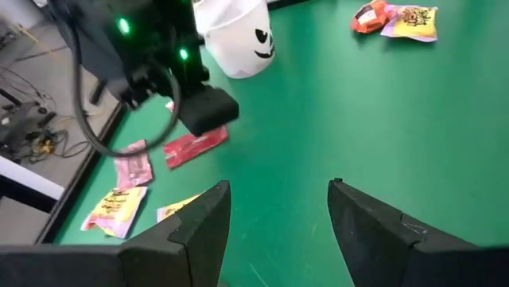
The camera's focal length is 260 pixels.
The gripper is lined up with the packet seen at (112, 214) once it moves 225 millimeters left and 170 millimeters down.
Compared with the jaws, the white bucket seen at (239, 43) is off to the left.
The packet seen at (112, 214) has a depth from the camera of 379 millimeters.
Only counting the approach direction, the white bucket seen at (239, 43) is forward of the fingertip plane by 359 millimeters.
